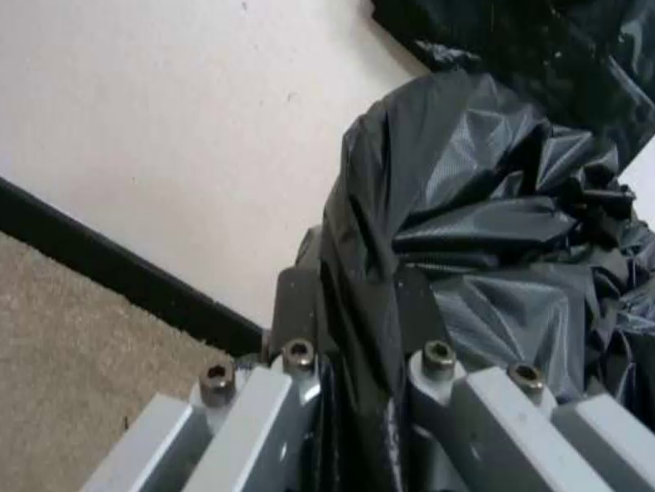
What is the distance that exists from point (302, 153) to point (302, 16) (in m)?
0.112

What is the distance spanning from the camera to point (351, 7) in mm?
423

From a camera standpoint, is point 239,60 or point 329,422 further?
point 239,60

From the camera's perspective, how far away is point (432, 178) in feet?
0.480

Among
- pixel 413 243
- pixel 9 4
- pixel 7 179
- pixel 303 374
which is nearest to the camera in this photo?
pixel 303 374

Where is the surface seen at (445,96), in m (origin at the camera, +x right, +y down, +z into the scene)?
(0.044, -0.042, 0.157)

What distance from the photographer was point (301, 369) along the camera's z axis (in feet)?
0.306

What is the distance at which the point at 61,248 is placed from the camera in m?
0.497

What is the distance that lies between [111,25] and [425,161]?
39.8 cm

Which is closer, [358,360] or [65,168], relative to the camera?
[358,360]

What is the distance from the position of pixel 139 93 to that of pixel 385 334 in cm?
42.9

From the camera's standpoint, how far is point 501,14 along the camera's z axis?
396 millimetres

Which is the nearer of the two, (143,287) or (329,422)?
(329,422)

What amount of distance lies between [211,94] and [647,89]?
42.7cm

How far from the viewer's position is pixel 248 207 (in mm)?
506

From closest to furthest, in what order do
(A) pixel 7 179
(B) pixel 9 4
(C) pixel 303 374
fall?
(C) pixel 303 374
(B) pixel 9 4
(A) pixel 7 179

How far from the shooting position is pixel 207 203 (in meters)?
0.500

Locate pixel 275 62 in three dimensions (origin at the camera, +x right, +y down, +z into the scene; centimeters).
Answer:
(-5.7, -14.7, 43.9)

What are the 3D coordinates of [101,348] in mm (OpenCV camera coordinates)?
(-271, 92, 467)

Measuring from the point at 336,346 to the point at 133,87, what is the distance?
42.3 cm

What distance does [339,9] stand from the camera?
0.422 meters

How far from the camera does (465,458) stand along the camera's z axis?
0.282 feet

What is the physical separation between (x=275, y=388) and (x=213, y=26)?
40.3cm
